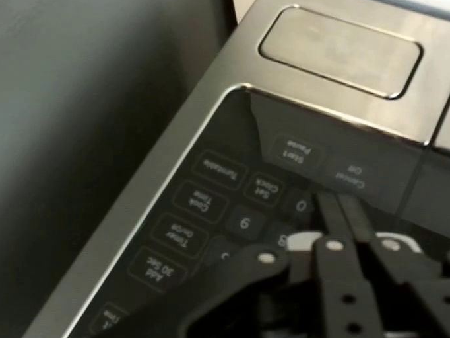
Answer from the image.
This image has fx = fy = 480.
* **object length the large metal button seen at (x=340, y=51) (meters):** 0.063
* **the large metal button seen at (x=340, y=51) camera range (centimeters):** 20.4
